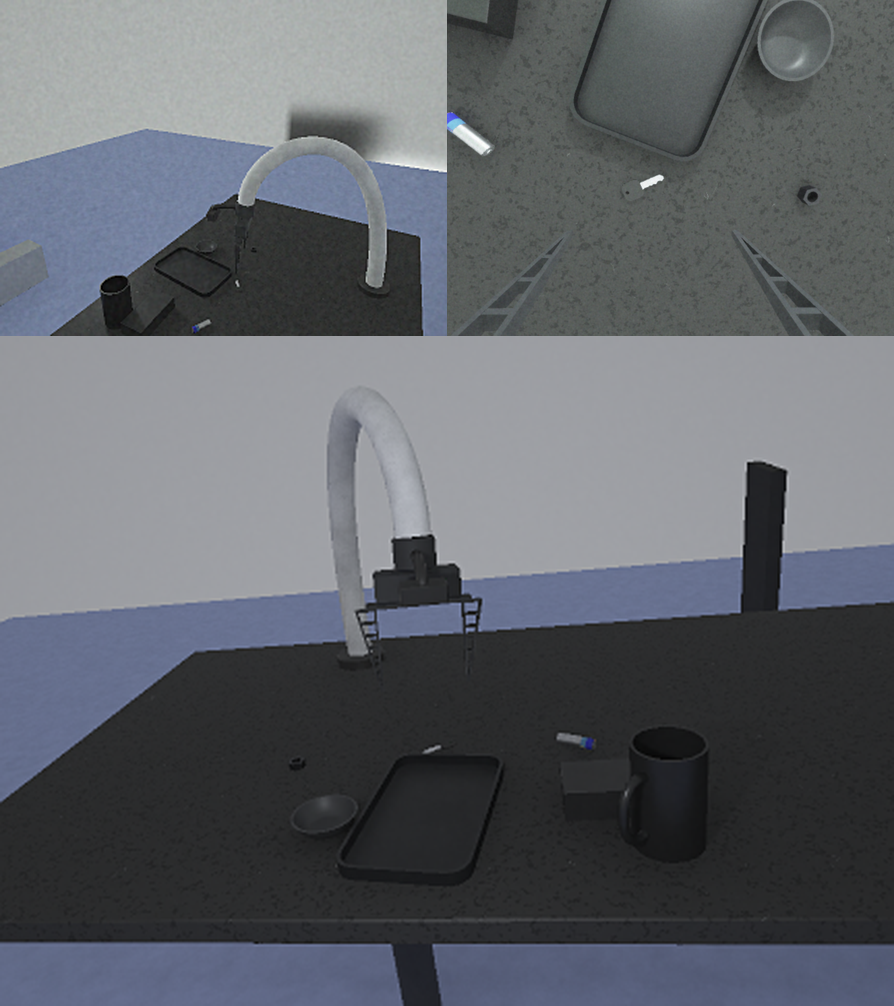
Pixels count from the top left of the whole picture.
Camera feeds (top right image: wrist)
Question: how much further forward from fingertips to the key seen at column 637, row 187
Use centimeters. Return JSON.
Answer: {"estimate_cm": 8.9}

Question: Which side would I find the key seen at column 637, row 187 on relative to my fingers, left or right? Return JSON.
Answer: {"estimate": "left"}

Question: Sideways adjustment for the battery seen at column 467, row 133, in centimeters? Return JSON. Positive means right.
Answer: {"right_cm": -18.1}

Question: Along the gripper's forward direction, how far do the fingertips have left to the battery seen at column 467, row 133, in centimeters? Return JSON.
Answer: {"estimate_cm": 7.3}

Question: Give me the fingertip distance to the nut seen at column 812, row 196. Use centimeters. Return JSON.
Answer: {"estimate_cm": 21.3}

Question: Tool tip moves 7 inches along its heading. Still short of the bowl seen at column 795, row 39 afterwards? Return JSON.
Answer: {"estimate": false}

